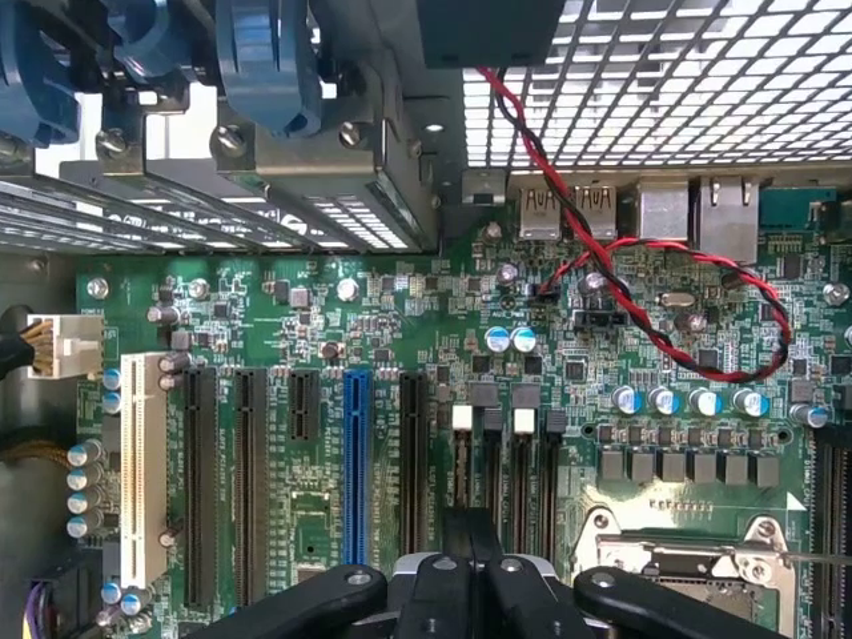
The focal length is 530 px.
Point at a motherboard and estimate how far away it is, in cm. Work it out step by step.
Pixel: (336, 400)
Edge pixels: (77, 422), (824, 420)
Apparent span = √((824 − 77)² + (422 − 420)²) = 747 px
Actual span ≈ 27.5 cm
Distance from the camera = focal length × actual span ÷ apparent span = 530 × 27.5 ÷ 747 = 19.5 cm
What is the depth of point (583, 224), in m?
0.08
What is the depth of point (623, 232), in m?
0.18
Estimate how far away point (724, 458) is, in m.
0.18
